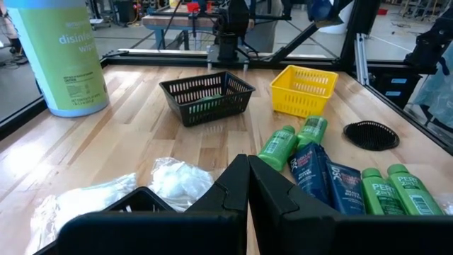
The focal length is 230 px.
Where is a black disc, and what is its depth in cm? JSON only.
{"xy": [370, 135], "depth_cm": 39.7}
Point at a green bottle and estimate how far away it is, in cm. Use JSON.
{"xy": [274, 154], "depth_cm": 31.4}
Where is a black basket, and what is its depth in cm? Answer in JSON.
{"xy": [195, 110], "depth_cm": 39.4}
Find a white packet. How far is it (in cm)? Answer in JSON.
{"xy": [81, 201], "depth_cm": 24.4}
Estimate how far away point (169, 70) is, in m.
0.662
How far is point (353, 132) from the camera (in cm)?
40.4
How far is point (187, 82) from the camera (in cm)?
46.7
